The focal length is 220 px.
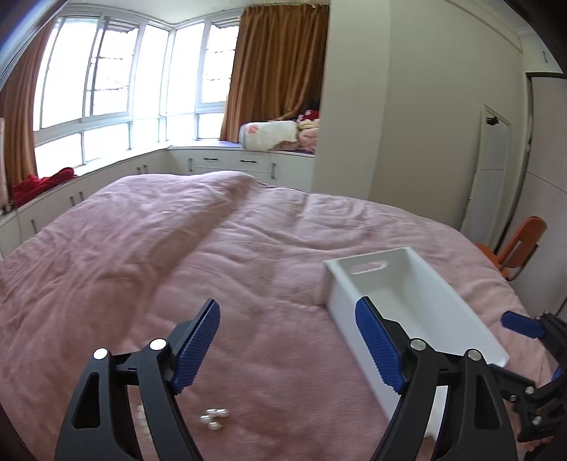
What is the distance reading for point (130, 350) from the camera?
222 millimetres

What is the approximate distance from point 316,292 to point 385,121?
1.212 metres

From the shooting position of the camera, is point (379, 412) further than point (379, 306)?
No

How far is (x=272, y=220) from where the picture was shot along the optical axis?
1.923ft

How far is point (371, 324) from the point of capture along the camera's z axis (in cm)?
9.1

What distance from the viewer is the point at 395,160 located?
1.185 m

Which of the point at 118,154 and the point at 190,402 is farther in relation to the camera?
the point at 118,154

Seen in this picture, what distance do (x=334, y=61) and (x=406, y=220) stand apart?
1021 mm

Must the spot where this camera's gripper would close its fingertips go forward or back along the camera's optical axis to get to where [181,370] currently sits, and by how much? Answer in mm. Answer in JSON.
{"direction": "back", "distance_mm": 69}

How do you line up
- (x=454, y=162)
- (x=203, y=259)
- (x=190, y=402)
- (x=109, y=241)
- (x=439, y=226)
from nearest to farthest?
(x=190, y=402) → (x=203, y=259) → (x=109, y=241) → (x=439, y=226) → (x=454, y=162)

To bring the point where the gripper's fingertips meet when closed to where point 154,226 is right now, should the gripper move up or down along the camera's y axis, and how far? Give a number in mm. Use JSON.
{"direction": "up", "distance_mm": 79}

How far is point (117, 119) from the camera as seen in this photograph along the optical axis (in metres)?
1.478

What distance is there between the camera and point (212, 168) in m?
1.759

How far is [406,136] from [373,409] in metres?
1.417

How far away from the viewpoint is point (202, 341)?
8.4 cm

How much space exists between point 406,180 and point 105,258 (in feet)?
5.070

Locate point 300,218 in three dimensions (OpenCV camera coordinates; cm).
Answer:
(4.4, -7.8, 65.0)

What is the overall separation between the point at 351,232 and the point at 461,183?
128.1cm

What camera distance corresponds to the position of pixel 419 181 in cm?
121.8

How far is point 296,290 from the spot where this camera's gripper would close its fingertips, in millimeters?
262

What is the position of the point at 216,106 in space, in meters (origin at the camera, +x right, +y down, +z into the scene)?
(-0.778, -1.558, 1.998)

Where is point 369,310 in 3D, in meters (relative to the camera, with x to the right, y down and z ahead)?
(0.040, 0.032, 0.097)

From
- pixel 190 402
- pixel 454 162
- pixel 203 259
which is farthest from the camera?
pixel 454 162

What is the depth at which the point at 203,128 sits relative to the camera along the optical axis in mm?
2184

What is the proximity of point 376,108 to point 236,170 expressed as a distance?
119.6 cm

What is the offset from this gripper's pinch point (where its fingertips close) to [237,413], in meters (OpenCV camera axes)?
(-0.056, 0.163, 0.065)

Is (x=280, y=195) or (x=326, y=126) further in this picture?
(x=326, y=126)
